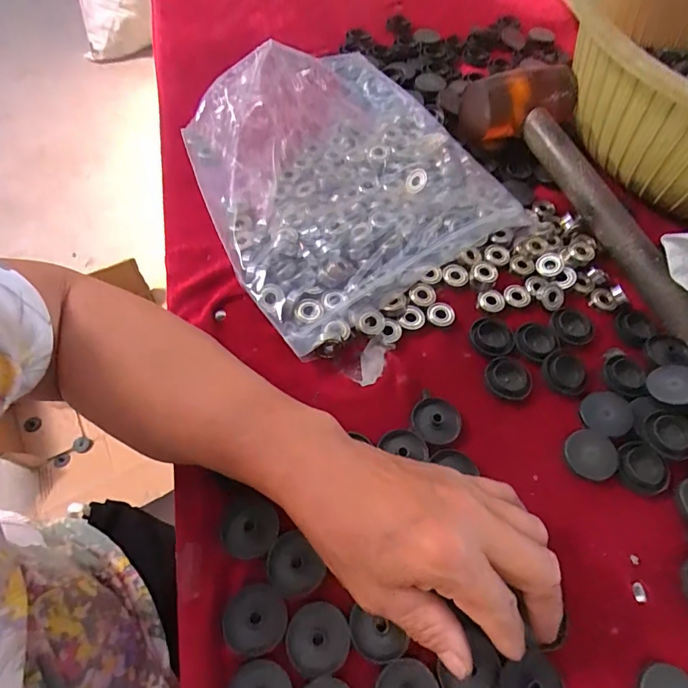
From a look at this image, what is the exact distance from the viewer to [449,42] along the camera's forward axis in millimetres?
545

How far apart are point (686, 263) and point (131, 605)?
501 millimetres

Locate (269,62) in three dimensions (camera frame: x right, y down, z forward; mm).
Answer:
(-65, -244, 402)

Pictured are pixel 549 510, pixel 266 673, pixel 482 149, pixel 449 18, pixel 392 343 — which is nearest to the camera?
pixel 266 673

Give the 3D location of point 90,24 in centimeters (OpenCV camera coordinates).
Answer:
(-104.3, -131.7, 191.1)

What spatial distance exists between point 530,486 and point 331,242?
0.733 feet

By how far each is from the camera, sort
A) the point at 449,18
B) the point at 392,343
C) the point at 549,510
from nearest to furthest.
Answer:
the point at 549,510, the point at 392,343, the point at 449,18

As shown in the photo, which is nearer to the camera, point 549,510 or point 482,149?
point 549,510

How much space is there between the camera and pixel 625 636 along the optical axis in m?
0.26

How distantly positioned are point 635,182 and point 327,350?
32.2 cm

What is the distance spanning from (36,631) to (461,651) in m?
0.26

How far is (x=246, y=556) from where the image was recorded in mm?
267

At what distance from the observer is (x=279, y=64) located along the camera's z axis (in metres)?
0.41

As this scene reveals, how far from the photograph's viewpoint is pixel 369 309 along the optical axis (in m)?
0.34

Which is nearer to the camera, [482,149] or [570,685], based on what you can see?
[570,685]

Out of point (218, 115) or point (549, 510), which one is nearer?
point (549, 510)

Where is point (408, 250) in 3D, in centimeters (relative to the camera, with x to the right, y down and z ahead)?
(5.0, -7.2, 35.7)

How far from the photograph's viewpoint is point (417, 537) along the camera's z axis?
203 mm

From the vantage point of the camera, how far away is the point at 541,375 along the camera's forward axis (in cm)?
33.5

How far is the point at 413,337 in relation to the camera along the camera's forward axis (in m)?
0.35

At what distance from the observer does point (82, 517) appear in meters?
0.40

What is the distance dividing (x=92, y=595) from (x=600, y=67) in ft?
1.88

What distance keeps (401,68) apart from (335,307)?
0.32 m
